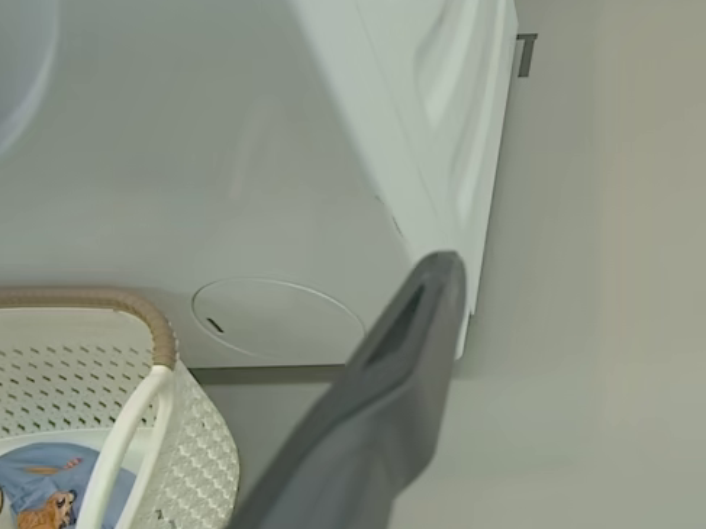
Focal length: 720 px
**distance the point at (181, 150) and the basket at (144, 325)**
Approx. 0.130 m.

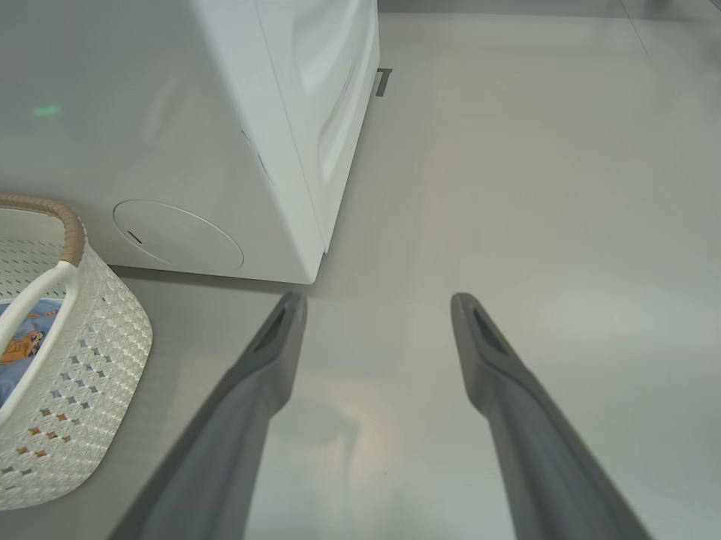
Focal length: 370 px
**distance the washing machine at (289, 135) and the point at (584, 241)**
Approx. 0.317 m.

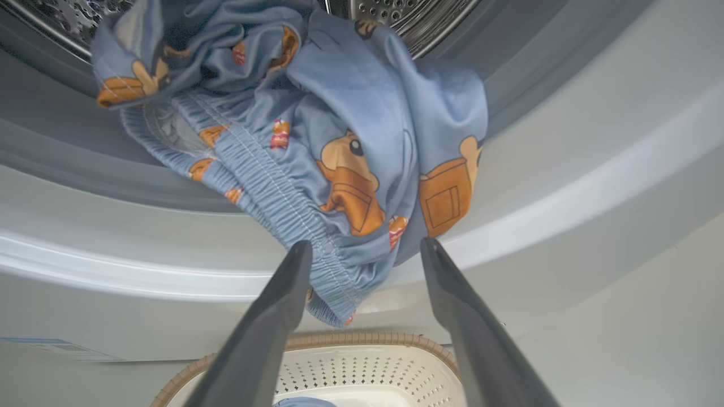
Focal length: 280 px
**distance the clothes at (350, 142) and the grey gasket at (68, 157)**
Approx. 0.142 m.

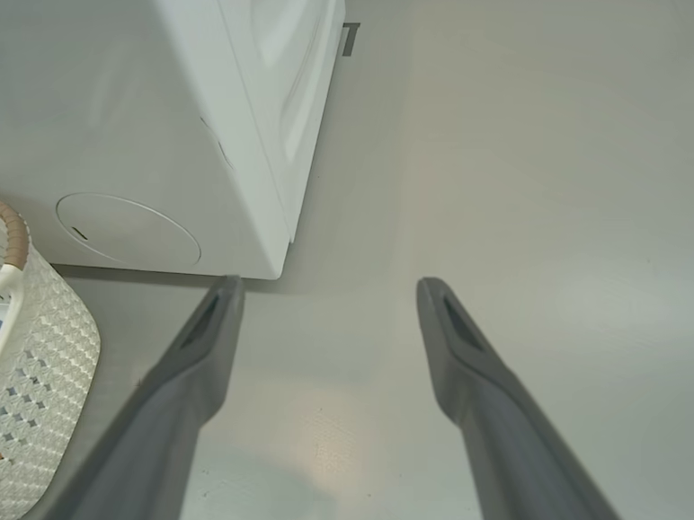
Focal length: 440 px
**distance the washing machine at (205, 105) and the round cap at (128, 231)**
Approx. 0.147 m.

